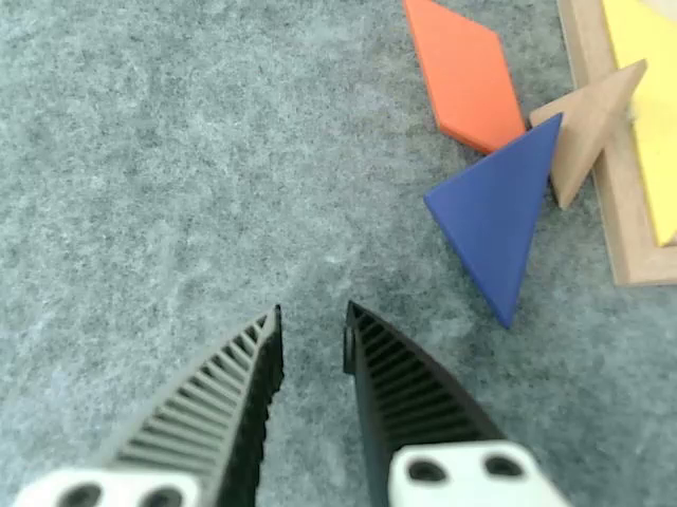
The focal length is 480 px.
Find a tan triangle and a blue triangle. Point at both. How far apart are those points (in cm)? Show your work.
Tan triangle: pixel (593, 110), depth ≈ 14.4 cm
Blue triangle: pixel (485, 208), depth ≈ 14.4 cm
Offset in the image plane ≈ 4.4 cm
Depth offset = 14.4 - 14.4 = 0.0 cm
Distance = √(offset in the image plane² + depth offset²) = √(4.4² + 0.0²) = 4.4 cm
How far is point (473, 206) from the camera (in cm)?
14.5
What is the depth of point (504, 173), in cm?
14.4
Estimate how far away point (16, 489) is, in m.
0.143
